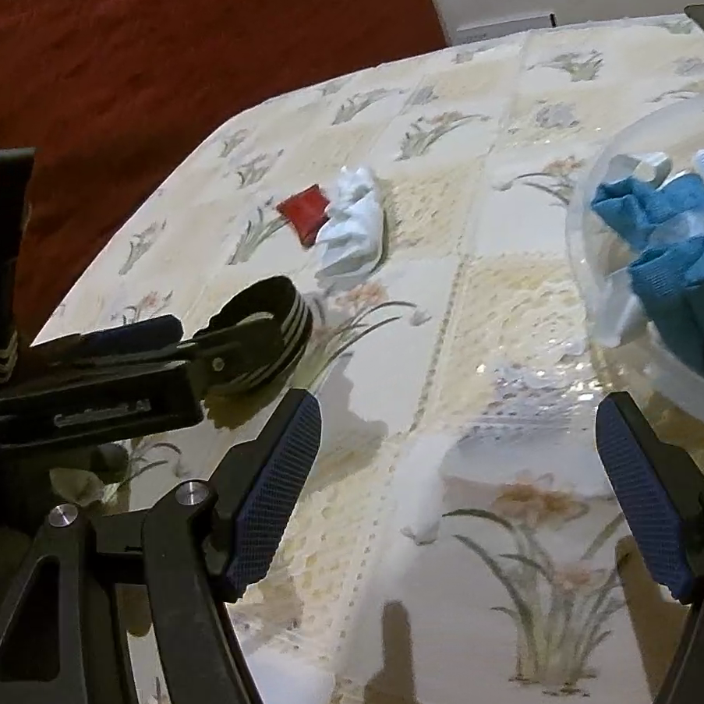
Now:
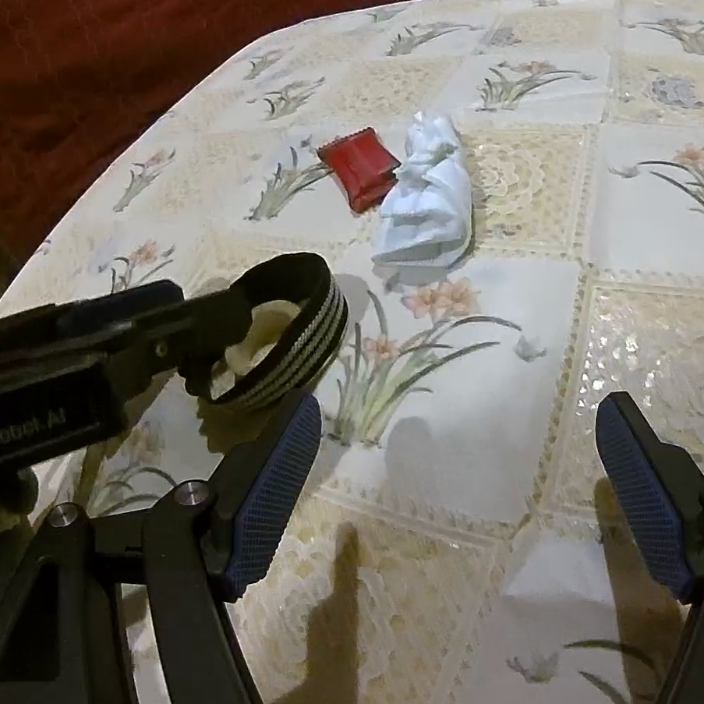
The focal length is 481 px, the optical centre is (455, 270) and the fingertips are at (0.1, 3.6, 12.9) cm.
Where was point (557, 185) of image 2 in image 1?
[450, 205]
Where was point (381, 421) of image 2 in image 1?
[319, 380]
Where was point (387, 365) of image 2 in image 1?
[325, 343]
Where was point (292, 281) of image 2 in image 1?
[269, 299]
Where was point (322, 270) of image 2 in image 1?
[288, 288]
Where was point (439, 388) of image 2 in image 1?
[357, 352]
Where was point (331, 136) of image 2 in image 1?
[287, 194]
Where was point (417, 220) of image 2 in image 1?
[342, 242]
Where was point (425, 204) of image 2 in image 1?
[346, 230]
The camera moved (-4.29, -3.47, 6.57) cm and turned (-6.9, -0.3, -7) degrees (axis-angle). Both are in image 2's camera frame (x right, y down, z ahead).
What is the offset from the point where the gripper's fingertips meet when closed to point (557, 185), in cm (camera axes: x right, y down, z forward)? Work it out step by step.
In image 1: (450, 205)
Lens distortion: small
With the camera's turn undone = (450, 205) rotated by (6.9, 0.3, 7) degrees = (464, 145)
Parallax in x = 464 − 557 = -93 px
Pixels from centre = 464 − 455 = 9 px
Depth = (focal length × move right − pixels from centre × move ahead) / parallax = (481 × (-4.29) − 9 × 6.57) / (-93) = (-2063.49 − 59.13) / (-93) = -2122.62 / (-93) = 22.8 cm
Right of the camera ≈ 5.0 cm
Down from the camera ≈ -4.1 cm
Offset = (right, down, depth) − fingertips = (5.0, -4.1, 22.8) − (0.1, 3.6, 12.9) = (4.9, -7.7, 9.9) cm
Between the fingers? no
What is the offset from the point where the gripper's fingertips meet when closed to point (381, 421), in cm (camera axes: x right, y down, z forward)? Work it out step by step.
In image 1: (319, 380)
Lens distortion: small
With the camera's turn undone = (319, 380) rotated by (6.9, 0.3, 7) degrees = (315, 304)
Parallax in y = 304 − 421 = -117 px
Pixels from centre = 304 − 270 = 34 px
Depth = (focal length × move down − pixels from centre × move ahead) / parallax = (481 × (-3.47) − 34 × 6.57) / (-117) = (-1669.07 − 223.38) / (-117) = -1892.45 / (-117) = 16.2 cm
Right of the camera ≈ -2.6 cm
Down from the camera ≈ 5.3 cm
Offset = (right, down, depth) − fingertips = (-2.6, 5.3, 16.2) − (0.1, 3.6, 12.9) = (-2.7, 1.7, 3.3) cm
Between the fingers? no
